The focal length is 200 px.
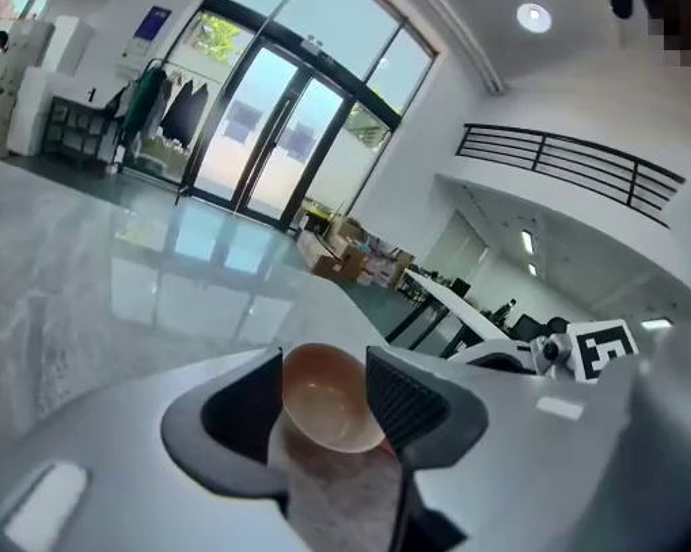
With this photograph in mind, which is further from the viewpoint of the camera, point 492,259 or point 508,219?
point 492,259

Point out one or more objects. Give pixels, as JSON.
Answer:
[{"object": "tan bowl", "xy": [329, 402]}]

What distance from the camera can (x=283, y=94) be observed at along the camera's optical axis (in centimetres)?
207.7

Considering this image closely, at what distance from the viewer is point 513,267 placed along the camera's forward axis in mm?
5804

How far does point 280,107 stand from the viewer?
217.0 centimetres

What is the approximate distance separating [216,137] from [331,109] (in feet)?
5.649

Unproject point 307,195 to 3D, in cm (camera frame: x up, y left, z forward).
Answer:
(127.1, 59.9, 306.7)

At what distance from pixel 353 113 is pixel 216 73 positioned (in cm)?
207.1

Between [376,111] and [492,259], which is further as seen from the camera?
[492,259]

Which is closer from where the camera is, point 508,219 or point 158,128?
point 158,128

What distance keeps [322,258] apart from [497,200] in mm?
3705

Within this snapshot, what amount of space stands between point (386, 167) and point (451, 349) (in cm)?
299.6

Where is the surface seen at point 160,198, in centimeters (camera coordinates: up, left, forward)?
(84.4, 213.8, 174.9)

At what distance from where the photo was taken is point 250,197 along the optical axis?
8.796 ft

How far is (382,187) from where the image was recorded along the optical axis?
332.5cm

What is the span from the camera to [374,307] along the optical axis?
276.8 cm

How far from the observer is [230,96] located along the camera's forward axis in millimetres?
1798

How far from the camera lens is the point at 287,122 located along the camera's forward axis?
232.6 cm
